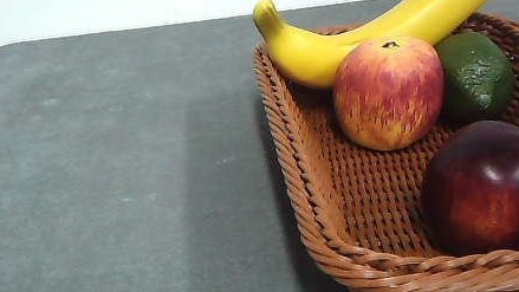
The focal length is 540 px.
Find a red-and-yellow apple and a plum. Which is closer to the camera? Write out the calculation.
Red-and-yellow apple: pixel (388, 92), depth ≈ 33.2 cm
Plum: pixel (491, 187), depth ≈ 24.6 cm
Comparison: 24.6 < 33.2
Closer: plum
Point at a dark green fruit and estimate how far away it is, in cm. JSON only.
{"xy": [477, 73], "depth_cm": 35.1}
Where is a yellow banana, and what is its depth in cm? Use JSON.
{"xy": [385, 17], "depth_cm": 39.8}
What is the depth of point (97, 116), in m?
0.491
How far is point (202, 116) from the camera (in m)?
0.467
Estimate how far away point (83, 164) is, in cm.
42.1
